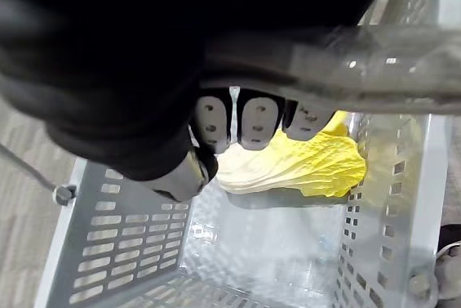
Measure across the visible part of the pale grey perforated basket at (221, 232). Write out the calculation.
Real size ≈ 27.7 cm
Edges: (55, 232), (438, 232)
Size in the image = 438 - 55 = 383 px
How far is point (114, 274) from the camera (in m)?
0.270
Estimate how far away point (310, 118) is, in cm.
9.4
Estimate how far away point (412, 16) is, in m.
0.173
